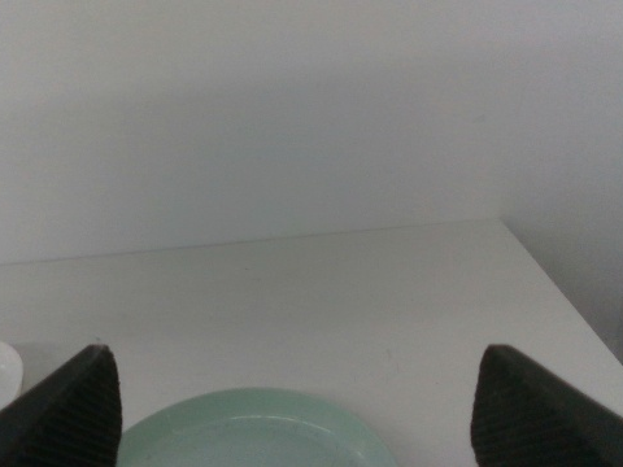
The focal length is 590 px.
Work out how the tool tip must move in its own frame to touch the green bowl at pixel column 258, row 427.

left: 1.0 centimeters, then down: 17.7 centimeters, then forward: 21.6 centimeters

